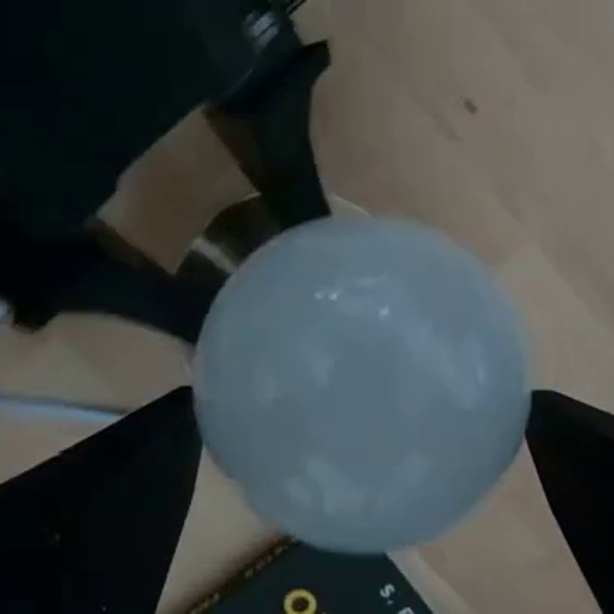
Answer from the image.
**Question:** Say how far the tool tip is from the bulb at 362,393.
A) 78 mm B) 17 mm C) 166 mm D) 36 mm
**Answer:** B) 17 mm

